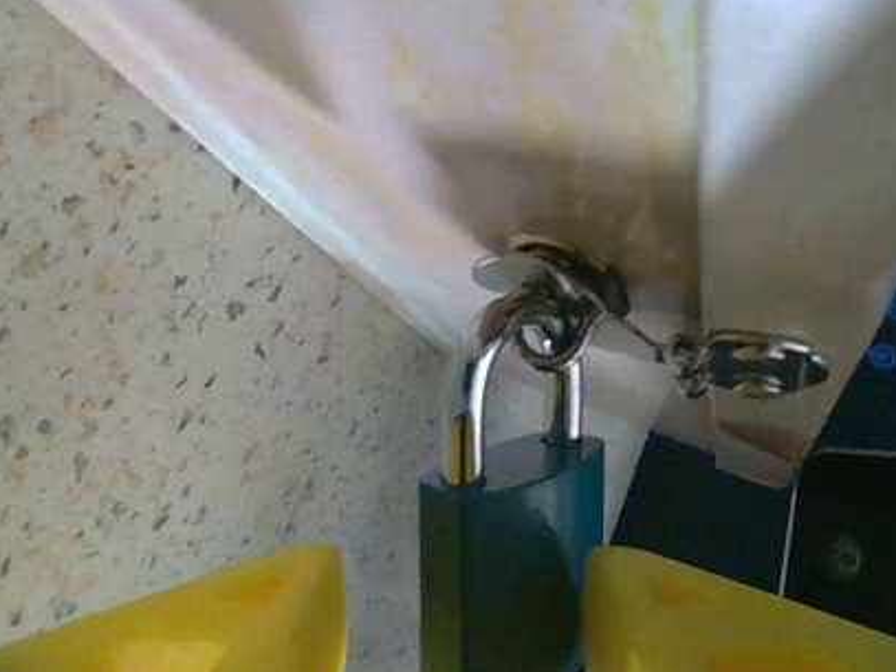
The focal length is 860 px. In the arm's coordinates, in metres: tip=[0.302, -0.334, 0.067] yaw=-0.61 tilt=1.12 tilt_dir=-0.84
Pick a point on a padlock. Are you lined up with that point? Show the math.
Padlock: at (507, 512)
Where the gripper would land if lowered straight down: (462, 589)
Gap right in the image ≈ 0.008 m
Gap up in the image ≈ 0.007 m
Image right, in the arm's axes = (cos(yaw), sin(yaw)) = (cos(-0.61), sin(-0.61)) = (0.820, -0.573)
Image up, in the arm's axes = (-sin(yaw), cos(yaw)) = (0.573, 0.820)
Move = gap right × image right + gap up × image up = 0.008 × (0.820, -0.573) + 0.007 × (0.573, 0.820) = (0.011, 0.001) m
Target = tip + move = (0.302, -0.334) + (0.011, 0.001) = (0.313, -0.333) m
Length of the move = √(0.011² + 0.001²) = 0.011 m
Lined up (within 0.02 m)? 0.011 < 0.02, so yes
